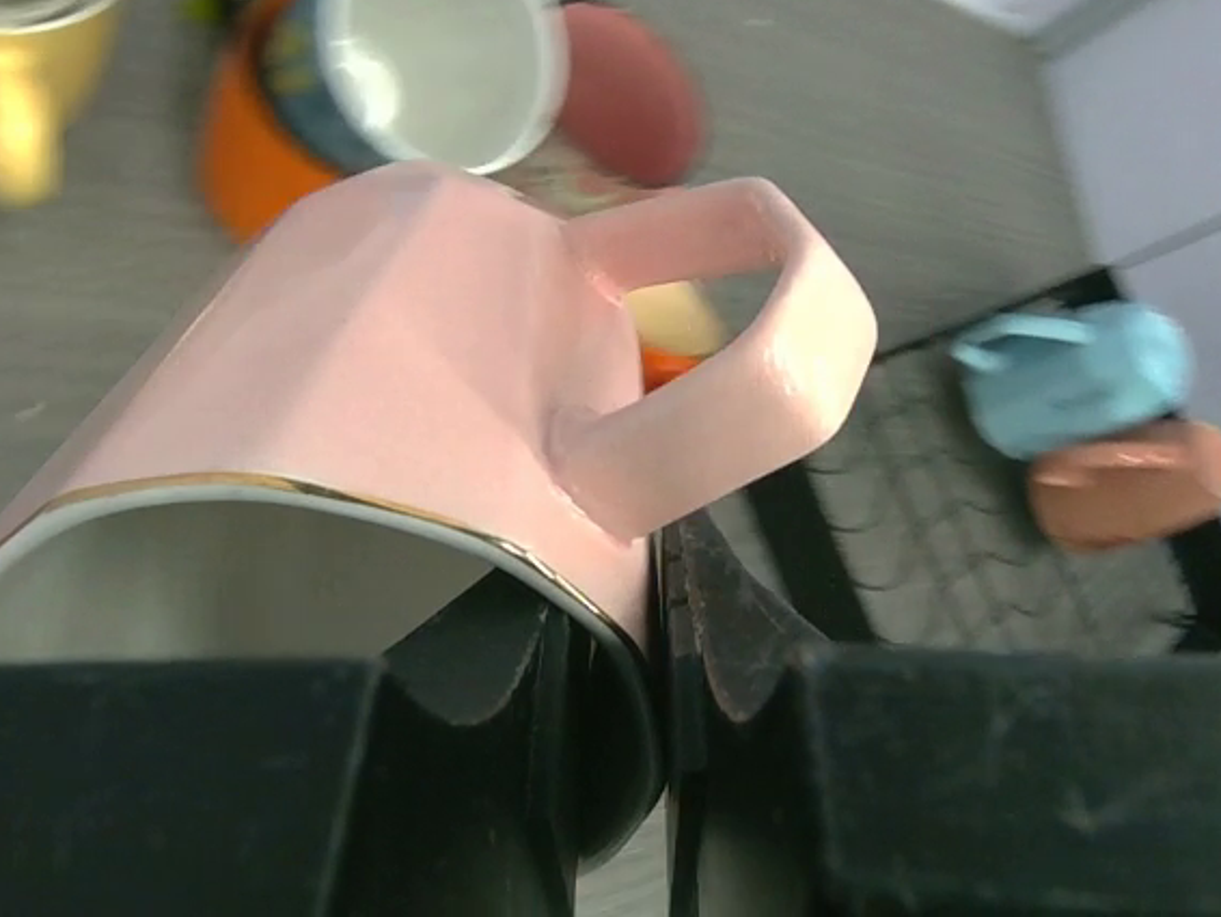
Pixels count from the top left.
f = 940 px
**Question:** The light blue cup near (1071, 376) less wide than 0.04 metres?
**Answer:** No

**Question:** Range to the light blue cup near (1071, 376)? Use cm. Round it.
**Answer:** I'd estimate 57 centimetres.

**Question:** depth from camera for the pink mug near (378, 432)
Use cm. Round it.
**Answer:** Its depth is about 9 centimetres.

